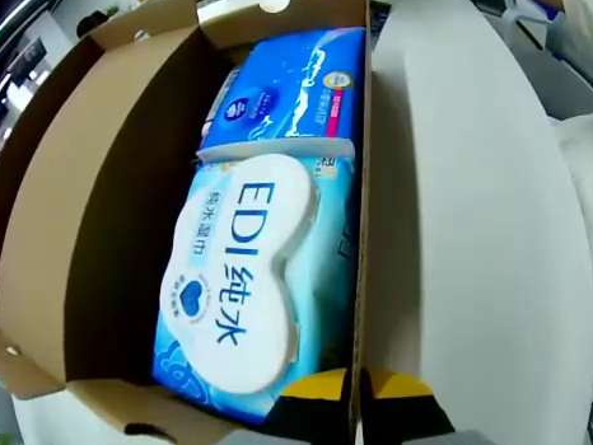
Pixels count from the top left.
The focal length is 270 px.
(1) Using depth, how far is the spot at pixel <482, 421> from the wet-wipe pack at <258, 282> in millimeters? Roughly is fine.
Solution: 156 mm
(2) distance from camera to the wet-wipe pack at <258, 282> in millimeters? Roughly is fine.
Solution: 106 mm
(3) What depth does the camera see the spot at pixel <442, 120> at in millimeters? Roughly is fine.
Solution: 186 mm
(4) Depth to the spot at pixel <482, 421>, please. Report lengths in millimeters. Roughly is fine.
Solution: 99 mm
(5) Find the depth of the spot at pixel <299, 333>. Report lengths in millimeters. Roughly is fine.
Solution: 99 mm
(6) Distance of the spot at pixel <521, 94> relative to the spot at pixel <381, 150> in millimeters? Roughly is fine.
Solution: 178 mm
